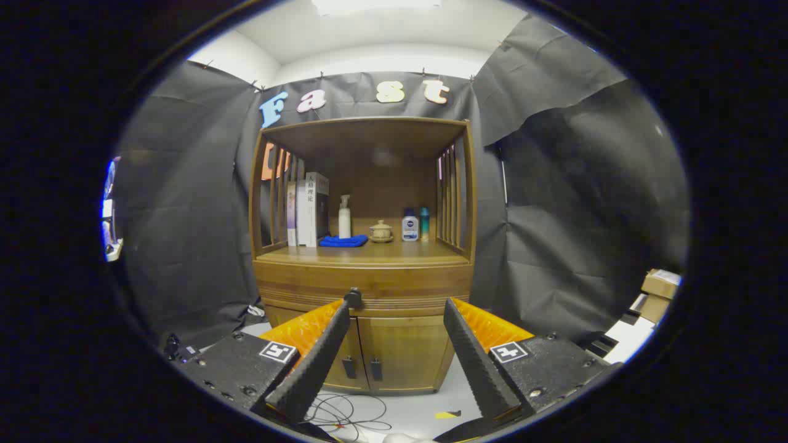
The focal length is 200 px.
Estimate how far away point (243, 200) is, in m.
0.982
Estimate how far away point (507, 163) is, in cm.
94.4
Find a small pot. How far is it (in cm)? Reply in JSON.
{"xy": [381, 229], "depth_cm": 68.3}
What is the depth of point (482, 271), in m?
0.975
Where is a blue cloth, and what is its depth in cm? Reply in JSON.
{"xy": [332, 242], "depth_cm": 60.9}
